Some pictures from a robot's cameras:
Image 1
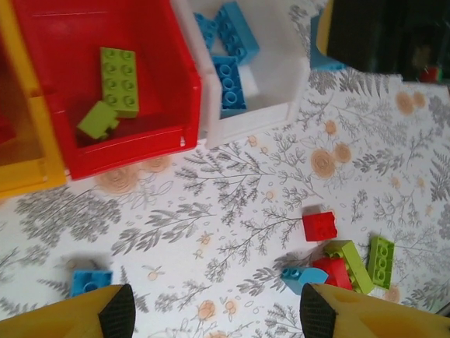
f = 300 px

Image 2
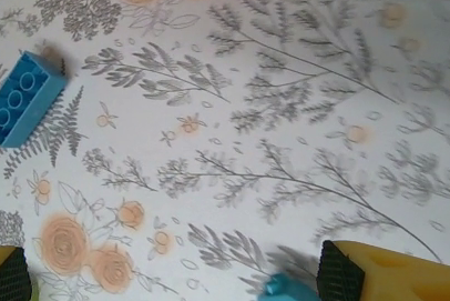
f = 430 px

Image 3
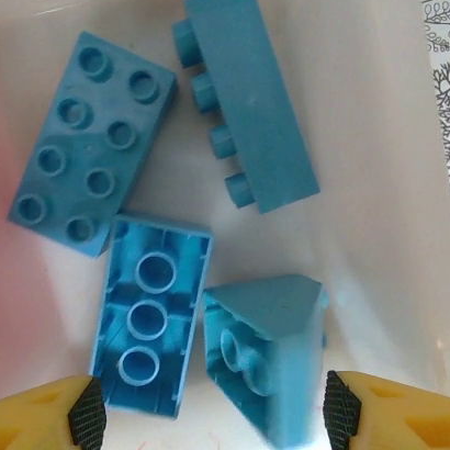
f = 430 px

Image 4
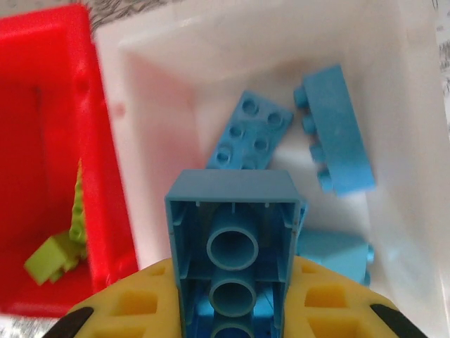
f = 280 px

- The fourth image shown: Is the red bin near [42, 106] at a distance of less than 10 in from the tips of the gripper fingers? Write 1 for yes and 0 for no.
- 1
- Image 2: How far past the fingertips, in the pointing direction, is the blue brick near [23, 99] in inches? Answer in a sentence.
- I'd say 8.1 in.
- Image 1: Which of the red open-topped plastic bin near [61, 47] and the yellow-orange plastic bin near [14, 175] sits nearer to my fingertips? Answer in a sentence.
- The yellow-orange plastic bin is the nearer one.
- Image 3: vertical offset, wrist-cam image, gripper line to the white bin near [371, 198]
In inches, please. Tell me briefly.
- 0.6 in up in the wrist view.
